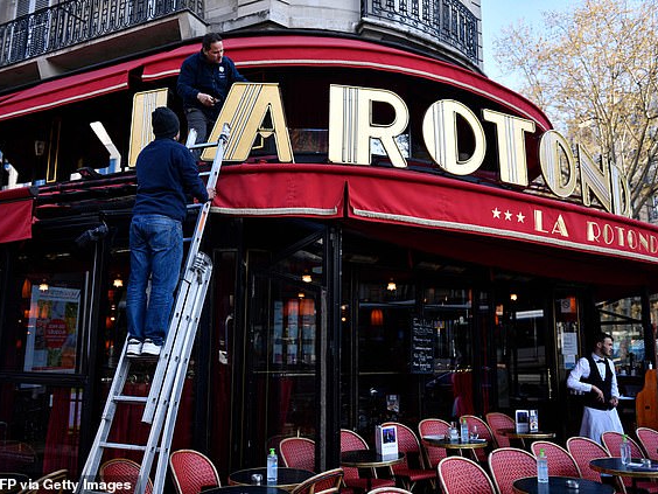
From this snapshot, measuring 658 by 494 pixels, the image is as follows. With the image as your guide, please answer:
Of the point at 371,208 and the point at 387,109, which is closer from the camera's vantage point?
the point at 371,208

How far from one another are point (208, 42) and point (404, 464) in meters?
5.26

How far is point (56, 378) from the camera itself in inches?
249

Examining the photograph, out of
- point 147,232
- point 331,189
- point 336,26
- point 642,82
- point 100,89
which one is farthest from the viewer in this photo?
point 642,82

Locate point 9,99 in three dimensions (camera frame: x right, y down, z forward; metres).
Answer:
(-4.54, -2.09, 8.48)

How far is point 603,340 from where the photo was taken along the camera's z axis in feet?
26.5

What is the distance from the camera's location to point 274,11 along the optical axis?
30.2ft

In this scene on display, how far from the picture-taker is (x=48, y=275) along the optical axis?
689 centimetres

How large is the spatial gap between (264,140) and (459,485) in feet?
16.2

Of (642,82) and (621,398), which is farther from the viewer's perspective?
(642,82)

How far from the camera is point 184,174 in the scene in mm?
4491

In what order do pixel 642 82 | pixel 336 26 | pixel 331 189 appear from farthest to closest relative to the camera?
pixel 642 82 > pixel 336 26 > pixel 331 189

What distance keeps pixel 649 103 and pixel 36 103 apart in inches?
760

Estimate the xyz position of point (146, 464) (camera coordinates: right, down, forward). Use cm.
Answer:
(-105, 124, 340)

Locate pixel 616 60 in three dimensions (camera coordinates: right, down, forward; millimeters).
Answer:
(9650, -6264, 19661)

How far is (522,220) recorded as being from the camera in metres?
6.11

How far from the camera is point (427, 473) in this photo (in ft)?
22.2

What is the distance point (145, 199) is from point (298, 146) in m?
4.10

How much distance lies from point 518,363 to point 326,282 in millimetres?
5892

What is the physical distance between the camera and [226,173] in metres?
5.51

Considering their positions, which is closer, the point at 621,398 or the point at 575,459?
the point at 575,459

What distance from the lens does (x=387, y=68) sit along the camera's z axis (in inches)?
306

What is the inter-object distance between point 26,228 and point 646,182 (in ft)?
75.3
